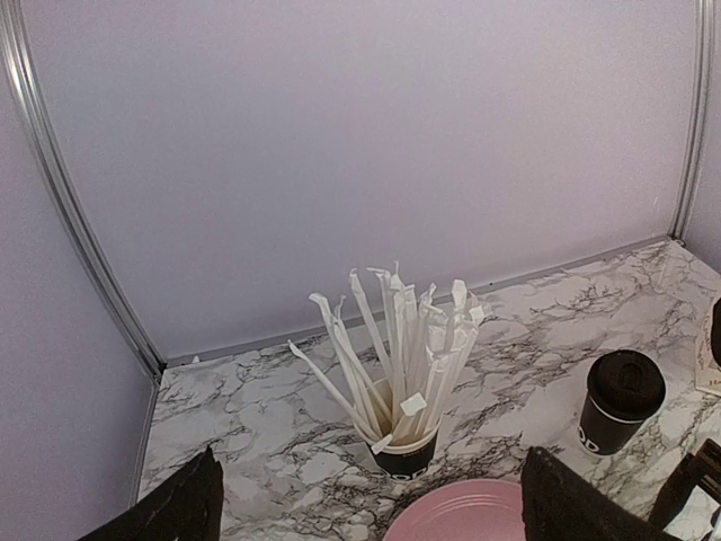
[request] Would the spot at pixel column 445, row 372 be farther from the viewpoint than the spot at pixel column 393, row 340? Write 1 for yes and 0 for no.
[reply] 0
[request] how far away is the spot at pixel column 393, row 188 from the camera in this shot
[reply] Its depth is about 0.555 m.
[request] Please report the distance between the lens and the spot at pixel column 456, row 56.
[reply] The spot at pixel column 456, row 56 sits about 0.466 m away.
[request] Is it the case that the spot at pixel column 313, row 278 lies farther from the camera than the spot at pixel column 446, row 47? Write 1 for yes and 0 for no.
[reply] 1
[request] Say how far the spot at pixel column 446, row 47 is from the spot at pixel column 393, row 188.
[reply] Around 0.224 m.
[request] From this vantage point, how far off is the spot at pixel column 272, row 393?
[reply] Roughly 0.530 m.
